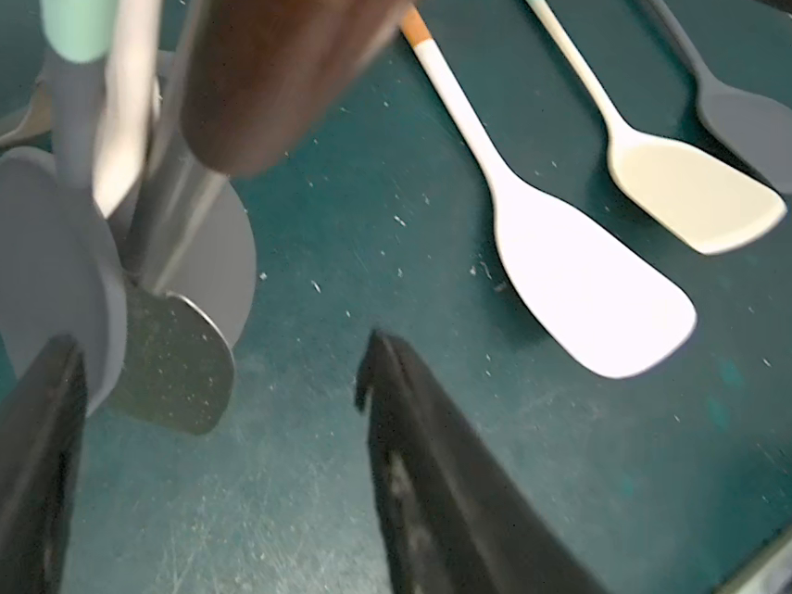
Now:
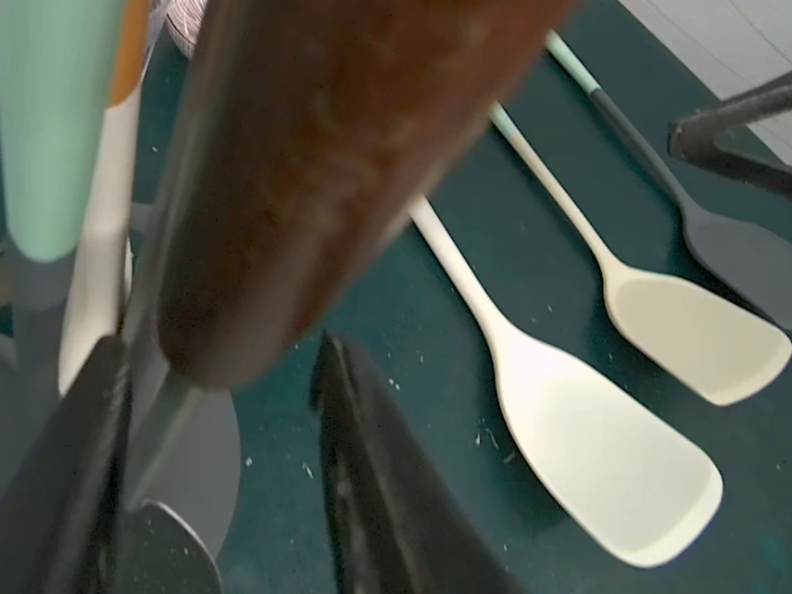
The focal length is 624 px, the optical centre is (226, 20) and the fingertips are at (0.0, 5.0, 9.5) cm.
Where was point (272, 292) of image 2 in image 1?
[285, 72]
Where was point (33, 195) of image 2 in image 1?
out of view
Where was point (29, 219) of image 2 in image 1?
[64, 18]
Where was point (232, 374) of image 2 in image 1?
[249, 156]
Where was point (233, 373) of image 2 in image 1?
[250, 155]
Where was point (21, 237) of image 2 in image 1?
[58, 39]
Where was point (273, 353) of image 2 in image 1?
[287, 135]
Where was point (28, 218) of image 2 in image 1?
[63, 18]
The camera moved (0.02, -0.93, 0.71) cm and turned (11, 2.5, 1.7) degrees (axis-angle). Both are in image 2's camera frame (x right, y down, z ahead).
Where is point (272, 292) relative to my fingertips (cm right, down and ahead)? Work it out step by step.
Match in image 1: (285, 72)
Lens distortion: small, but non-square pixels can throw off triangulation
Estimated depth ≈ 6.8 cm
Right of the camera ≈ 0.5 cm
Down from the camera ≈ 2.8 cm
Offset = (right, down, depth) − fingertips = (0.5, 2.8, 6.8) − (0.0, 5.0, 9.5) = (0.5, -2.2, -2.7) cm
Between the fingers? no
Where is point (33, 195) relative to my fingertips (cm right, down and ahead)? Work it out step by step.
Match in image 1: out of view, so can't triangulate
Estimated depth ≈ 9.7 cm
Right of the camera ≈ -3.0 cm
Down from the camera ≈ 2.5 cm
Offset = (right, down, depth) − fingertips = (-3.0, 2.5, 9.7) − (0.0, 5.0, 9.5) = (-3.0, -2.5, 0.2) cm
Between the fingers? no
